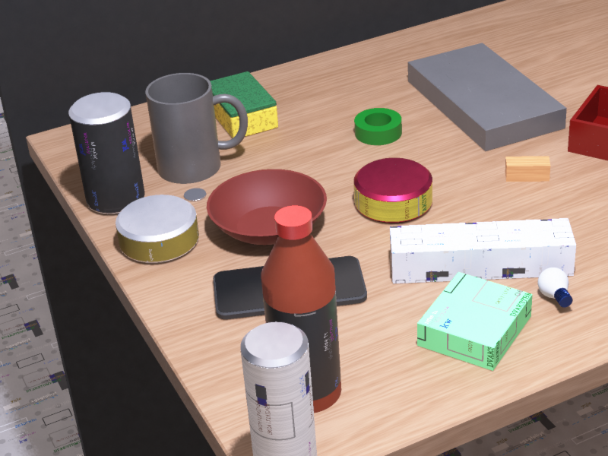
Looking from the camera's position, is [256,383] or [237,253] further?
[237,253]

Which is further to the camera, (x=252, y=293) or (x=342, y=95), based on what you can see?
(x=342, y=95)

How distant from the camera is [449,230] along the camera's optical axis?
3.952ft

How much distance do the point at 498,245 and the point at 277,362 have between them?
34.7 cm

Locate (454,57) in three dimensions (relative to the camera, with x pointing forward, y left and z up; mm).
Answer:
(1532, -192, 217)

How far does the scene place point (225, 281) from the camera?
1210mm

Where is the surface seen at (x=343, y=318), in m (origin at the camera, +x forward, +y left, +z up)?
(1.164, -0.038, -0.087)

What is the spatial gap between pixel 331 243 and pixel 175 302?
0.591 ft

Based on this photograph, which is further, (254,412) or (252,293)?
(252,293)

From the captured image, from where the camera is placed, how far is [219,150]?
1.44m

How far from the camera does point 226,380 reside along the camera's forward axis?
1101 millimetres

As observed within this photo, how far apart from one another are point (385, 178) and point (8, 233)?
1.46 m

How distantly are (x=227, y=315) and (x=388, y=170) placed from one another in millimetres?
264

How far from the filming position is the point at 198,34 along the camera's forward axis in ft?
5.18

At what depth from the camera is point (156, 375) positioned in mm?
1841

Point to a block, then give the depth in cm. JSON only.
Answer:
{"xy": [527, 169], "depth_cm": 133.0}

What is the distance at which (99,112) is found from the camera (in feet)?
4.19

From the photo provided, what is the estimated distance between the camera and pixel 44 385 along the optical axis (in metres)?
2.16

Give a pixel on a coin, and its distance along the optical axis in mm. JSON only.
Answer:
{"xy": [194, 194], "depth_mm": 1356}
